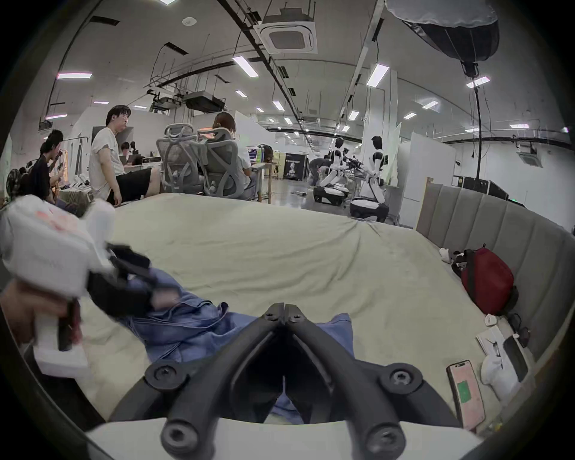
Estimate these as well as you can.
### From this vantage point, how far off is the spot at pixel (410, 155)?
Around 228.8 centimeters.

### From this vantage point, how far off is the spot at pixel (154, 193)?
Around 108.7 centimeters.

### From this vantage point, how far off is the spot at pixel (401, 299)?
Around 34.8 centimeters.

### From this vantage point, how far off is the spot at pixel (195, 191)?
Around 172.5 centimeters.

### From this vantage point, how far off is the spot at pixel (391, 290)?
Around 38.5 centimeters.

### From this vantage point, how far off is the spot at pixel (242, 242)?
Around 55.0 centimeters.

